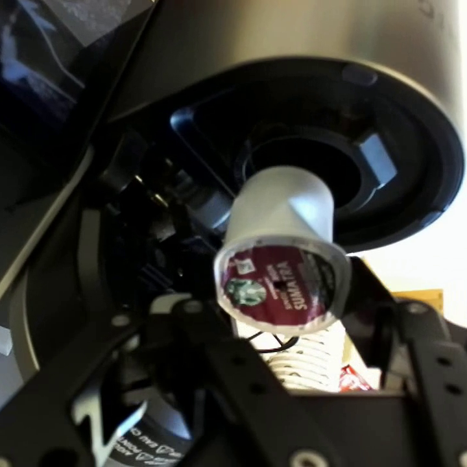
Measured along its longest side, the white coffee pod is about 6.0 cm.
The true width of the white coffee pod is 4.3 cm.
Taking depth into account, the coffee machine at (x=307, y=29) and the white coffee pod at (x=277, y=286) are 8.5 cm apart.
The photo places the white coffee pod at a depth of 16.2 cm.
